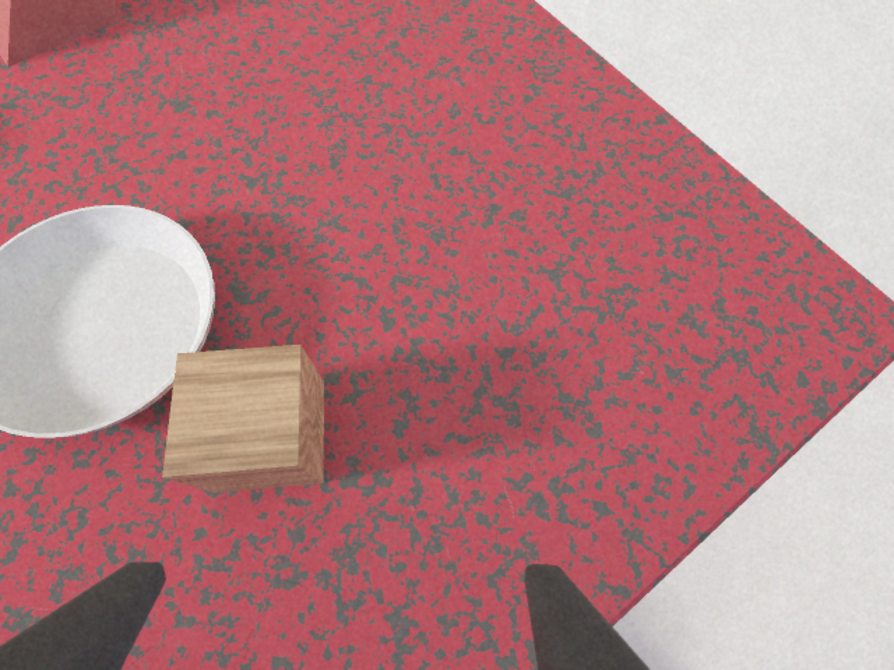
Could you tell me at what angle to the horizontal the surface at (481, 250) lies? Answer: about 0 deg
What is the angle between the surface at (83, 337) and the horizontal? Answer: about 0 deg
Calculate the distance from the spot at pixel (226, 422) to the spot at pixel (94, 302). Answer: about 89 mm
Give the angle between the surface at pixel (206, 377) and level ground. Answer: about 0 deg
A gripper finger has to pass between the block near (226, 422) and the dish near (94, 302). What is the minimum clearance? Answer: about 6 mm
